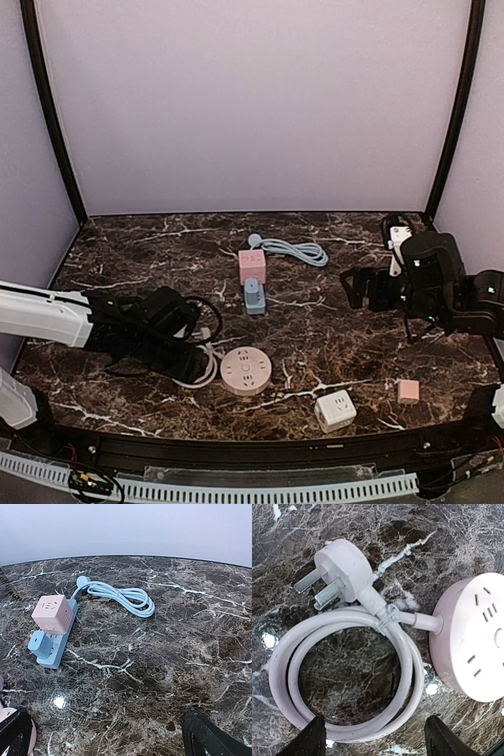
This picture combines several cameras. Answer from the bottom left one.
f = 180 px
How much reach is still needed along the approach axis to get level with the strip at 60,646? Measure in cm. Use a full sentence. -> In the pointing direction, the distance still to close between the jaws and the strip at 60,646 is 25.1 centimeters.
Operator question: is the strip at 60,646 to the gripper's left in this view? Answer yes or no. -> Yes
